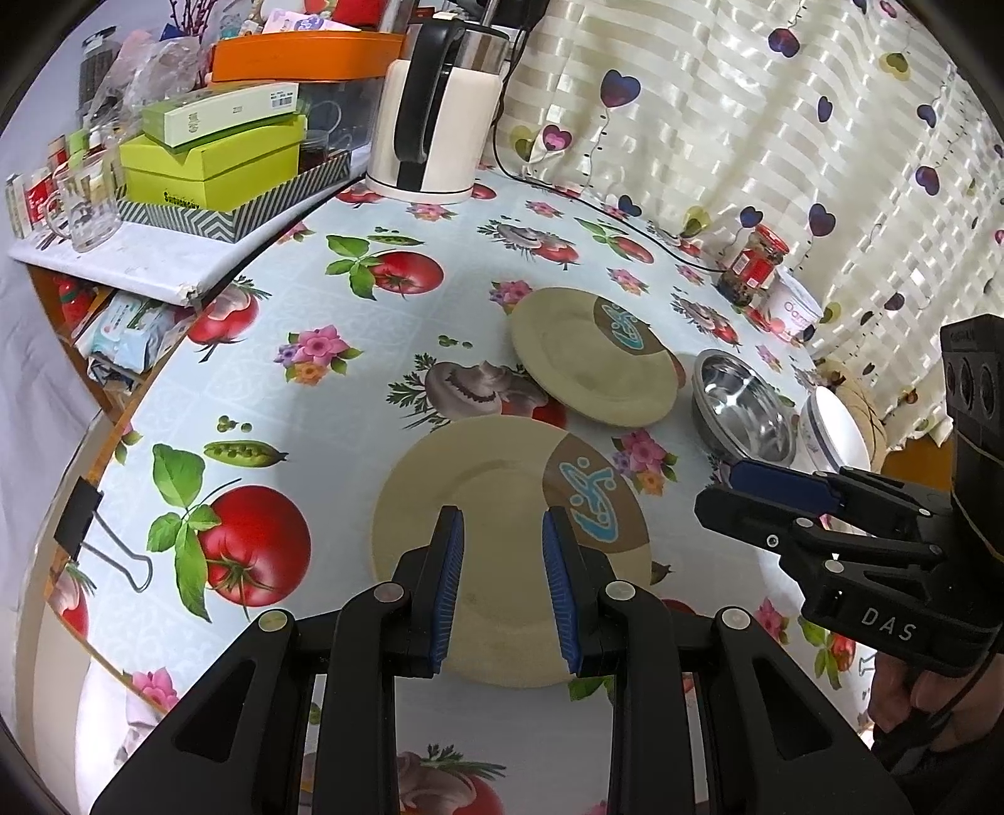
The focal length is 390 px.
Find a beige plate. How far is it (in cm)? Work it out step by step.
Location: (583, 349)
Endpoints: (513, 309), (673, 403)
Size in pixels = √((673 - 513)² + (403 - 309)²) = 186 px
Physical size ≈ 14.6 cm
Depth = focal length × physical size / size in pixels = 390 × 14.6 / 186 = 30.6 cm
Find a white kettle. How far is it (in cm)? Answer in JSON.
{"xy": [433, 131], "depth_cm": 32.8}
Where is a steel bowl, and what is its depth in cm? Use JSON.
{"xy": [740, 417], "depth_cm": 32.1}
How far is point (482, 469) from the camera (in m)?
0.21
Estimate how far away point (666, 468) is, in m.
0.27
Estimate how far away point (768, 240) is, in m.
0.41
